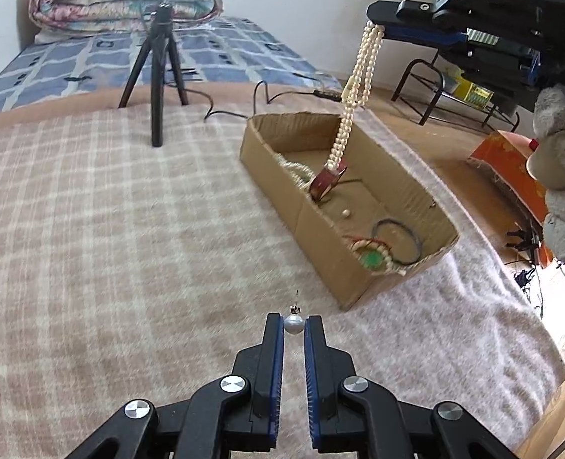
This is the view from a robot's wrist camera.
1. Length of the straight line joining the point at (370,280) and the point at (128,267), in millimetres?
Approximately 217 millimetres
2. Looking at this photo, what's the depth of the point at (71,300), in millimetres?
Approximately 219 millimetres
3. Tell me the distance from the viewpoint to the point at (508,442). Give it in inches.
Approximately 8.3 inches
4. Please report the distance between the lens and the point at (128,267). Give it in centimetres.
Approximately 25.9 centimetres
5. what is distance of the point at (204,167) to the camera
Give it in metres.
Approximately 0.380 metres
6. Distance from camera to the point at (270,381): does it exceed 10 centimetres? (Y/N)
N
